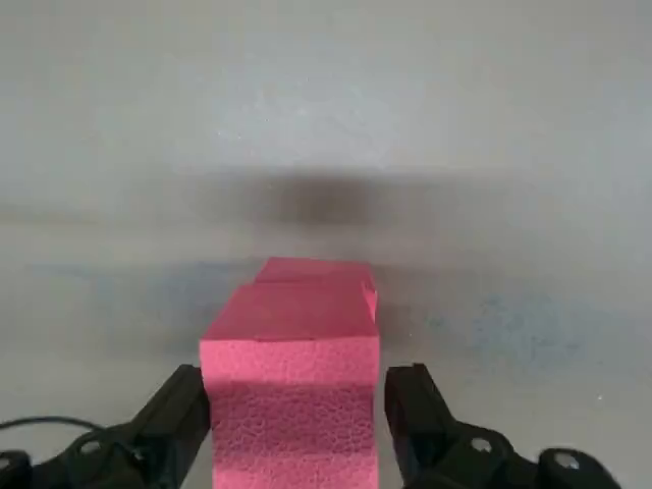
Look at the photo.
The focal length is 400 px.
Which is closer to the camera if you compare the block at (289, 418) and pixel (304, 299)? block at (289, 418)
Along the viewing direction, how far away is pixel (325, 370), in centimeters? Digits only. 11.8
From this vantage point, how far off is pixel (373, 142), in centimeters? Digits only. 23.1
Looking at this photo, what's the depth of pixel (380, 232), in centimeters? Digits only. 24.2
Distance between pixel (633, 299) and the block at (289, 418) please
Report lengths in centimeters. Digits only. 24.7
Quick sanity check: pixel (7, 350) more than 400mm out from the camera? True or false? False
